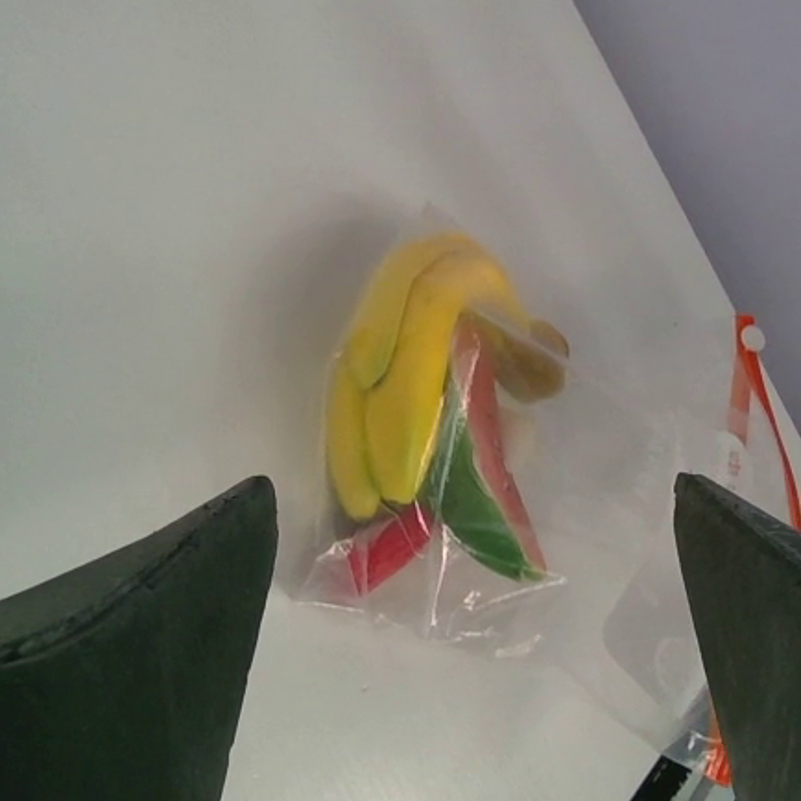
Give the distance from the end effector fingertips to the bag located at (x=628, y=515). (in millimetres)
188 mm
